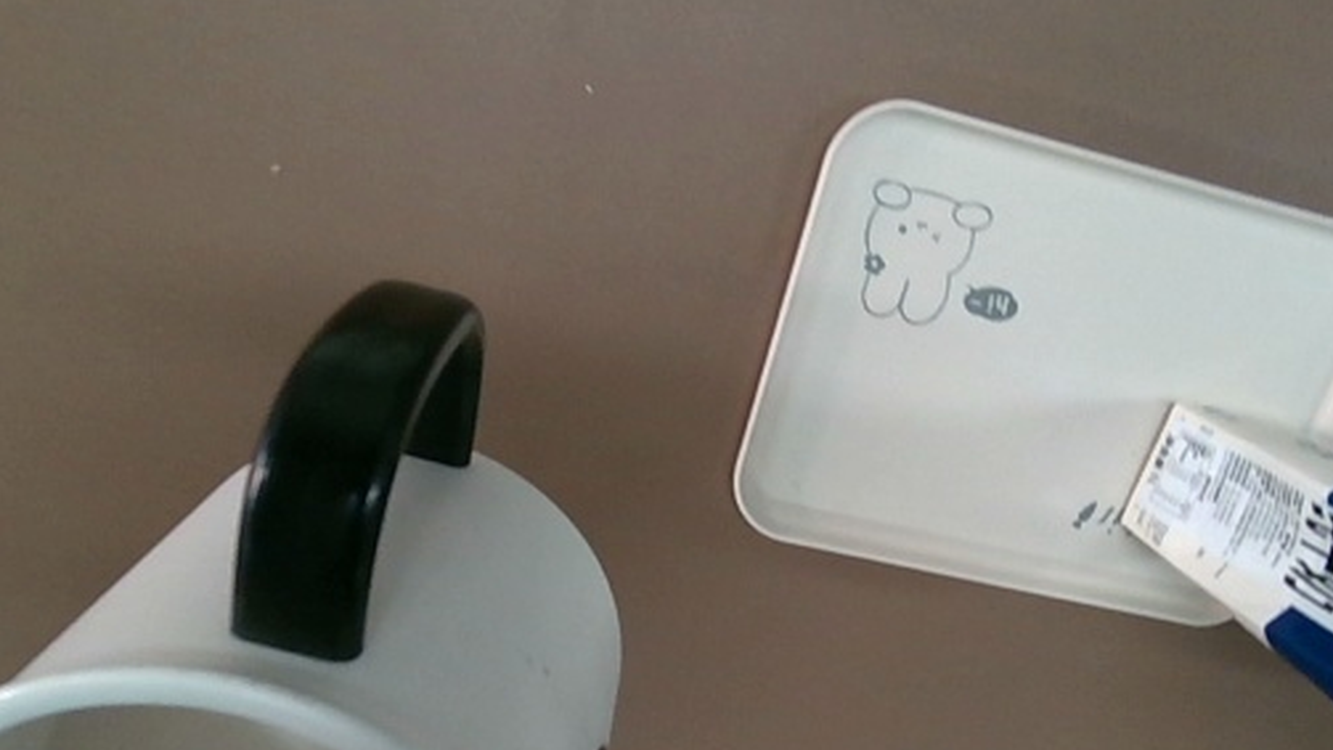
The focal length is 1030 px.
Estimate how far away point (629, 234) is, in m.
0.48
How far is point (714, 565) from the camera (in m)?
0.54
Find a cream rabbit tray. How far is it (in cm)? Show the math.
Position in the image: (1005, 300)
Edge pixels: (1013, 587), (1131, 166)
Span in pixels = sqrt((1131 - 1013)^2 + (587 - 166)^2) = 437 px
Physical span ≈ 22.0 cm
Depth = focal length * physical span / span in pixels = 1030 * 22.0 / 437 = 51.9 cm
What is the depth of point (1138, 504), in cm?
53.6
